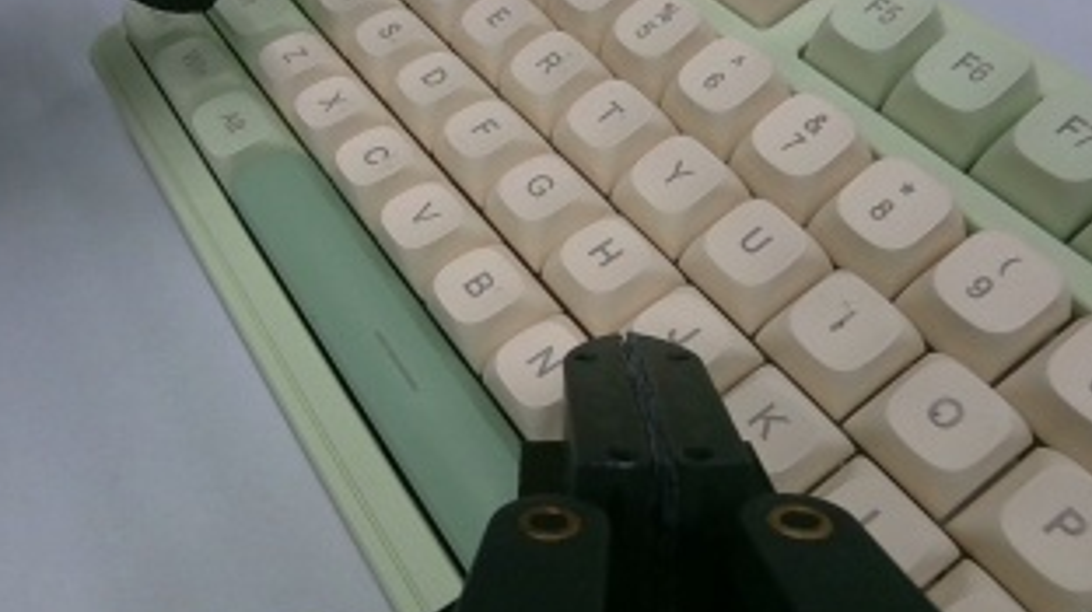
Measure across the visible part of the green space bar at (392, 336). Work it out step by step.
Real size: about 1.7 cm
Endpoints: (341, 371), (425, 315)
Apparent size = sqrt((425 - 341)^2 + (371 - 315)^2) = 101 px
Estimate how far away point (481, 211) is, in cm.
14.2
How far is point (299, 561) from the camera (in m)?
0.138
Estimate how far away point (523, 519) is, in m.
0.068
